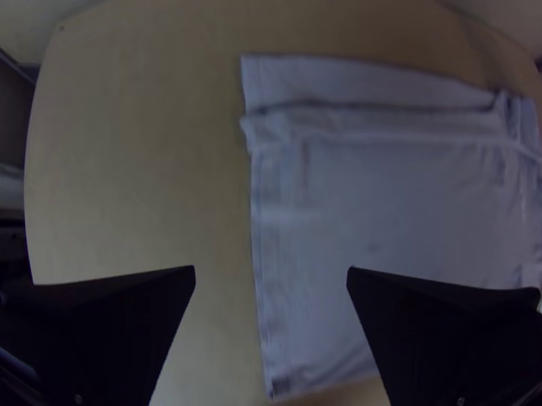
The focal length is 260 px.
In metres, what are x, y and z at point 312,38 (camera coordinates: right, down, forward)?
(0.053, -0.216, 0.288)

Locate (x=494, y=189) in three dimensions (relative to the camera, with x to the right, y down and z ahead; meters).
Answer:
(0.360, -0.024, 0.302)

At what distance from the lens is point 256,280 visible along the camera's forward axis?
25.3 centimetres

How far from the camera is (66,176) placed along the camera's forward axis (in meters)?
0.24

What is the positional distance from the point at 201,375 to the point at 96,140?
0.961ft

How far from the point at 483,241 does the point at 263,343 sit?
0.34m

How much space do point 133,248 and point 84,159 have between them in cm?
12.3

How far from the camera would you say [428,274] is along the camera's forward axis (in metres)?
0.27

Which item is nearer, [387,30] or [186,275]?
[186,275]

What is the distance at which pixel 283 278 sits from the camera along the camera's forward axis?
0.841 feet

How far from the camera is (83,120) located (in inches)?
9.69

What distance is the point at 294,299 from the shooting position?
0.26 metres

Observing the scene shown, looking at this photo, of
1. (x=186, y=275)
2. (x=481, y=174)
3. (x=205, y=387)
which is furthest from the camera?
(x=481, y=174)

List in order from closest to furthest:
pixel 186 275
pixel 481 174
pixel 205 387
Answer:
1. pixel 186 275
2. pixel 205 387
3. pixel 481 174

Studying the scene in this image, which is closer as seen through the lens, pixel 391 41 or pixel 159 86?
pixel 159 86

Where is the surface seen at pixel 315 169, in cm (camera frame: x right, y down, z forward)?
(4.7, -3.5, 27.1)

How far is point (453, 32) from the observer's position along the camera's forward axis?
1.104 ft

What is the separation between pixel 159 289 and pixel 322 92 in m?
0.28

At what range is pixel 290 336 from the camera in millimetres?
252

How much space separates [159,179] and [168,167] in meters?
0.01

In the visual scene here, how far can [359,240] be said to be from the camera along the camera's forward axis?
0.27 metres

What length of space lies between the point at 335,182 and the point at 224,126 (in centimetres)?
13.1

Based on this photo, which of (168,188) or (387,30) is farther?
(387,30)
